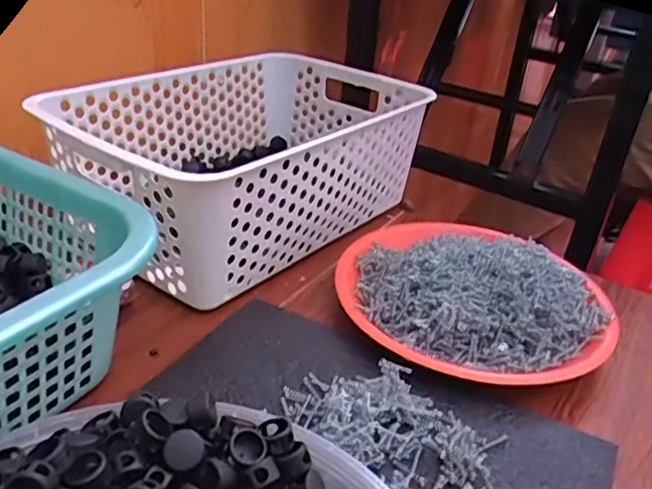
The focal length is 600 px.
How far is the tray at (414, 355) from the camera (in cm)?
43.9
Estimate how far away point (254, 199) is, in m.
0.475
